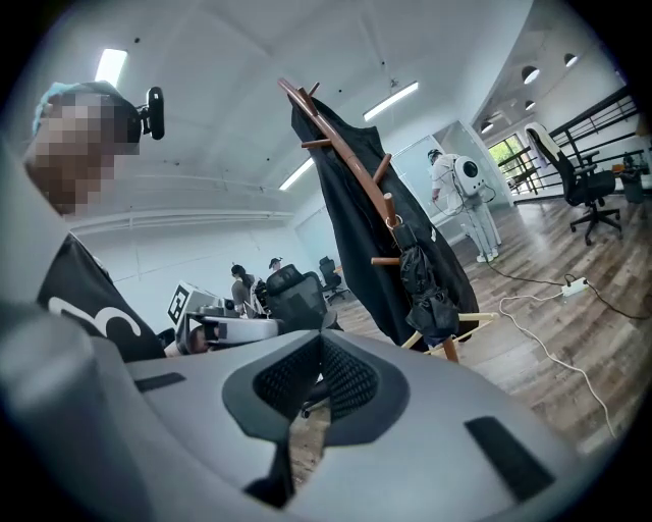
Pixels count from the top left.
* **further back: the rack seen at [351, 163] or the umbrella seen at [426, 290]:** The rack.
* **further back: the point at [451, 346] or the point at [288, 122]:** The point at [288, 122].
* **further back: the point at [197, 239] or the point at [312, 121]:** The point at [197, 239].
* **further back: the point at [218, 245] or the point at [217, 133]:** The point at [218, 245].
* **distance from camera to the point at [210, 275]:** 2.48 m.
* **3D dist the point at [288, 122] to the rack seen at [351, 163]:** 3.19 m.
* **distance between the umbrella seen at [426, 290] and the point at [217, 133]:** 3.38 m.
